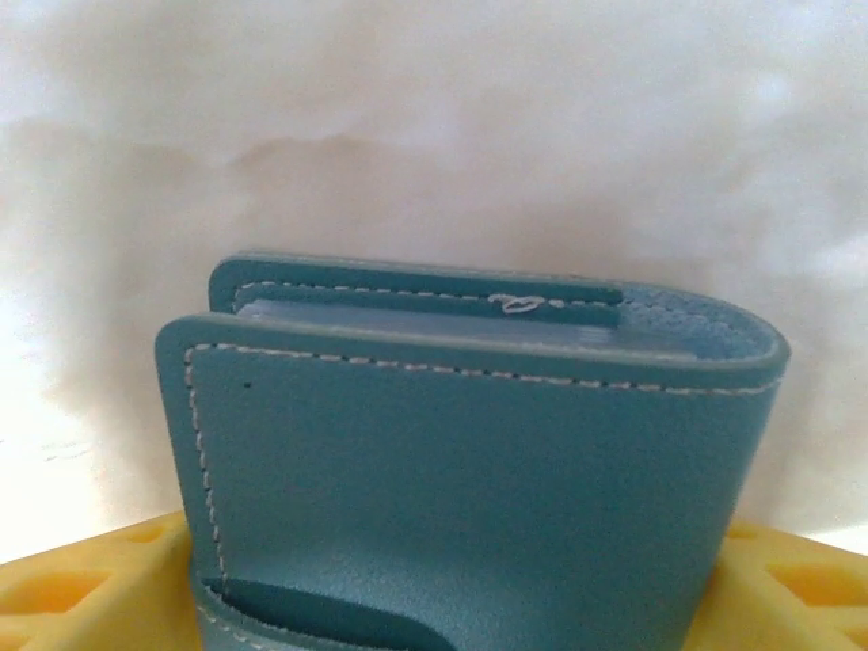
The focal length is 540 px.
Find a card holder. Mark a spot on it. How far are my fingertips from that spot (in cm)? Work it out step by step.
Where the fingertips would meet: pixel (437, 532), depth ≈ 9.3 cm
Card holder: pixel (475, 463), depth ≈ 6.1 cm
Ahead = object depth - fingertip depth = 6.1 - 9.3 = -3.2 cm
Right of the fingertips ≈ 0.4 cm
Down from the fingertips ≈ -2.0 cm
Straight-line distance = √(ahead² + right² + down²) = √((-3.2)² + 0.4² + (-2.0)²) = 3.8 cm
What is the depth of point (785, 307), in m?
0.077
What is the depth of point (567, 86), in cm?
6.7
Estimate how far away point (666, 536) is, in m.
0.062
